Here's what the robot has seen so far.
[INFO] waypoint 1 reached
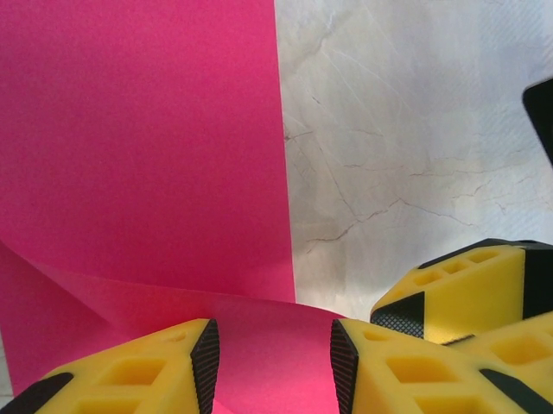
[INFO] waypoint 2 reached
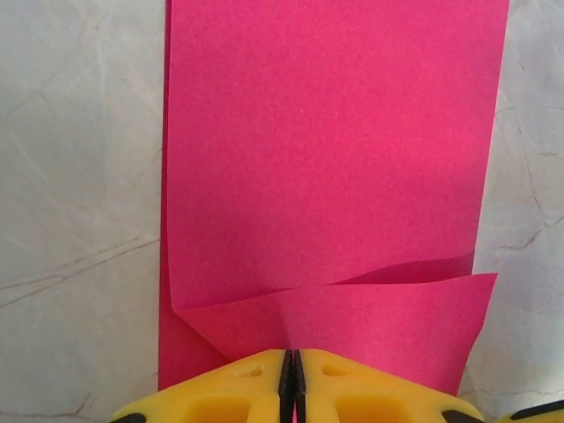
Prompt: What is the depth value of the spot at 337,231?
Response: 9.8 cm

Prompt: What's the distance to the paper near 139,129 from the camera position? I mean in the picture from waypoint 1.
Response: 10.2 cm

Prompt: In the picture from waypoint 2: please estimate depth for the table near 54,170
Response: 6.5 cm

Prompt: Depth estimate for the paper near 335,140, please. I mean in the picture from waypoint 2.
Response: 9.4 cm

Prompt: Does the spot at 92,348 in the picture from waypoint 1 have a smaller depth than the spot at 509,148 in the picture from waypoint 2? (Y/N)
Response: Y

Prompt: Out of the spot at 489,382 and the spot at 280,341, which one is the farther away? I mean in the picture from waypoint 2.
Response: the spot at 489,382

